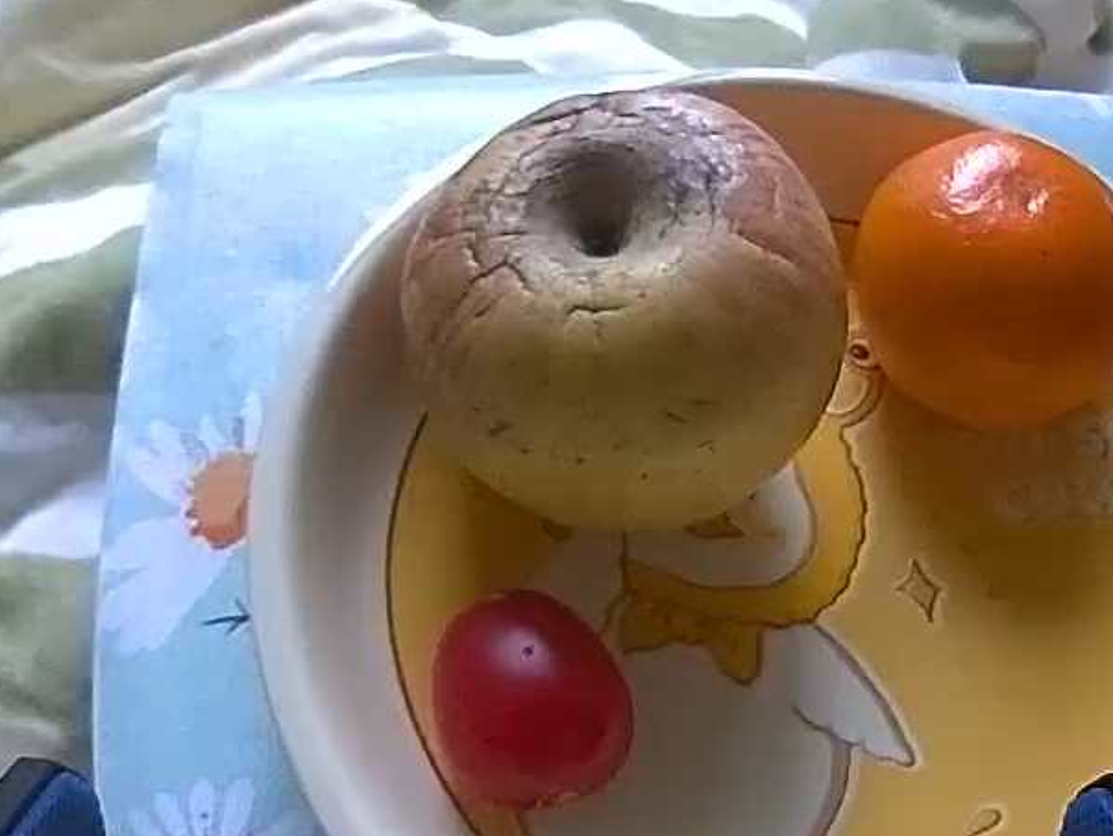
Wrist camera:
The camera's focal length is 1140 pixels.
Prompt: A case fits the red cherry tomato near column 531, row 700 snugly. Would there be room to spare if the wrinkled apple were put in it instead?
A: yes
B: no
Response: B: no

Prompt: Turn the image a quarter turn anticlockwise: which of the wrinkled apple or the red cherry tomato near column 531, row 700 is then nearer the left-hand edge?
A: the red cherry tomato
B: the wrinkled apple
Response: B: the wrinkled apple

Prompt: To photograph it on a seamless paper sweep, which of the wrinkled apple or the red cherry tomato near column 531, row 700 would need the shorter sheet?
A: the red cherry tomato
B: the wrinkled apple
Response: A: the red cherry tomato

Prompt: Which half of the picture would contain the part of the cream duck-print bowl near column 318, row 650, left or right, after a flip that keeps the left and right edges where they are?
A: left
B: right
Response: A: left

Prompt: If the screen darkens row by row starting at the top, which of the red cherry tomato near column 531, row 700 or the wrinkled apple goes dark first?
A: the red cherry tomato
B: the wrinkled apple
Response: B: the wrinkled apple

